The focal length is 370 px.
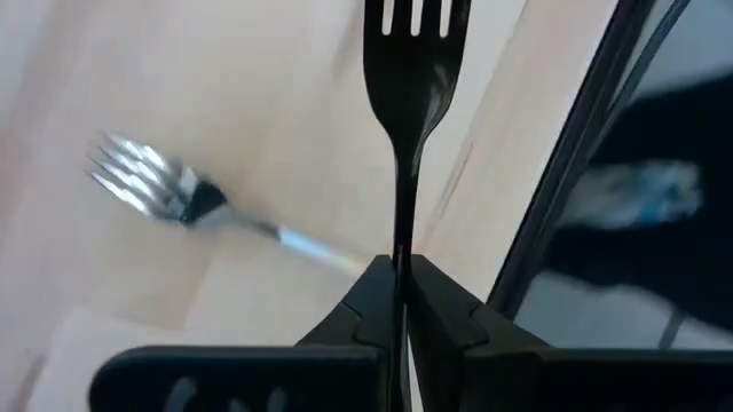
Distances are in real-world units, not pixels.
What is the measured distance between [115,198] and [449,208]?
0.152 m

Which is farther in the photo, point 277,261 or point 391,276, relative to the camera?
point 277,261

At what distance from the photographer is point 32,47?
13.6cm

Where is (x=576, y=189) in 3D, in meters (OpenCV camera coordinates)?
(0.121, -0.012, 0.215)

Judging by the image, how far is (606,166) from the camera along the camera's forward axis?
220mm

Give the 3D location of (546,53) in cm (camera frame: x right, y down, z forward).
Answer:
(9.6, -8.4, 19.9)

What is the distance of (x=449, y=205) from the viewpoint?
0.635 feet

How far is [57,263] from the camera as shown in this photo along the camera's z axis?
0.481 feet

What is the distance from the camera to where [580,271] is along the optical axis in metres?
0.224

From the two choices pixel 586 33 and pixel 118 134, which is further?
pixel 586 33

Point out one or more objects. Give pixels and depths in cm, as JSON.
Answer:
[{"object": "black fork", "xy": [402, 102], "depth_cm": 8.5}]

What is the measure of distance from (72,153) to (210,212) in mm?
56

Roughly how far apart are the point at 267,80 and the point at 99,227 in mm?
92

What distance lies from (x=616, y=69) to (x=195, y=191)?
235 mm

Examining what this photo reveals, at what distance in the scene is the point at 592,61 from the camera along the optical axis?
210 millimetres

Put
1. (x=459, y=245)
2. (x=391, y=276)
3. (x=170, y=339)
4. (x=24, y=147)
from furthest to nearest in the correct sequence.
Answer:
1. (x=459, y=245)
2. (x=170, y=339)
3. (x=24, y=147)
4. (x=391, y=276)

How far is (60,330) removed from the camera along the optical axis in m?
0.150

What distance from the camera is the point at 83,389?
0.508 ft
